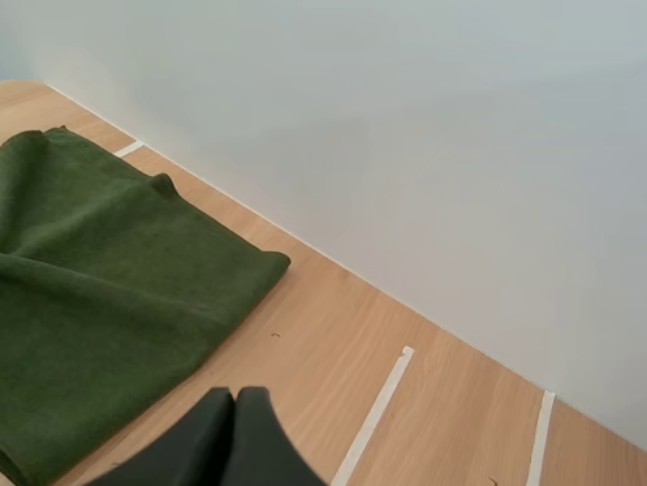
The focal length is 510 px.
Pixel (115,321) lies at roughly 47.2 centimetres from the camera.
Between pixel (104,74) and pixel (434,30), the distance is 44.0 centimetres.
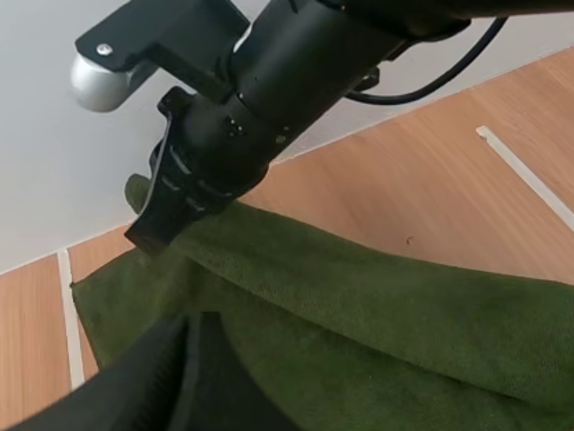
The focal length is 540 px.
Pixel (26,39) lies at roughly 38.0 centimetres from the camera.
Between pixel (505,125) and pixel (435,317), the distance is 23.7 centimetres.
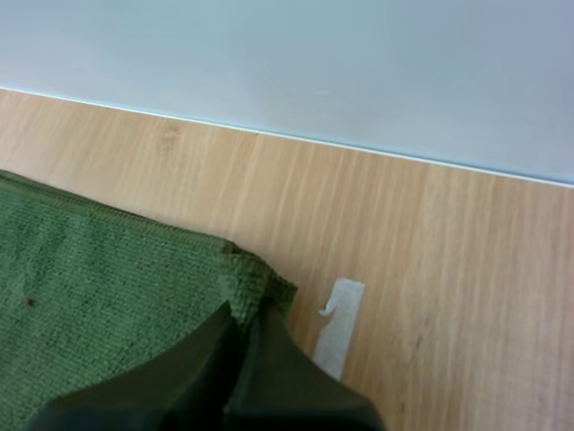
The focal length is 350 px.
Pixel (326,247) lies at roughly 14.4 centimetres from the camera.
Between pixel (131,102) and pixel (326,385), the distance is 18.4 centimetres.
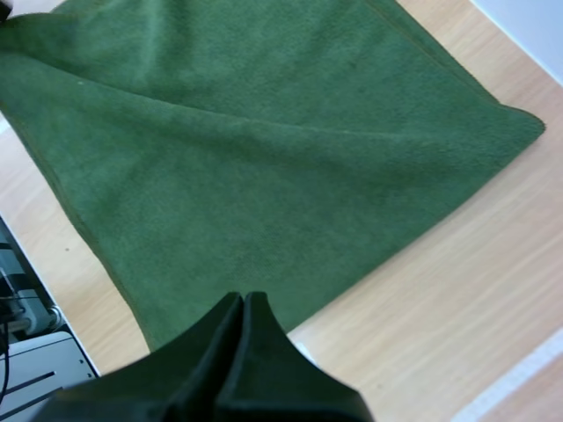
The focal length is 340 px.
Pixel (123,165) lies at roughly 30.2 centimetres from the camera.
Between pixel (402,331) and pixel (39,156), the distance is 35.5 centimetres.
